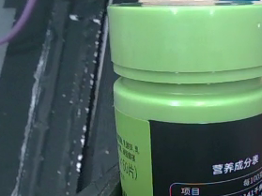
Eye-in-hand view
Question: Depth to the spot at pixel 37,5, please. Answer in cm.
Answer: Depth: 48.0 cm.

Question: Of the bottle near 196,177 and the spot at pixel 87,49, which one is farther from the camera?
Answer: The spot at pixel 87,49 is deeper.

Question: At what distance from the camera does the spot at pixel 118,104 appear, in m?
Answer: The spot at pixel 118,104 sits about 0.105 m away.

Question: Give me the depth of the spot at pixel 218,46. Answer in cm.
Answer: Close to 8.7 cm.

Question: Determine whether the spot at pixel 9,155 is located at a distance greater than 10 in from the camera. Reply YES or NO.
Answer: YES

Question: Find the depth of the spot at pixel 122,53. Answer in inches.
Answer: That's 3.9 in.

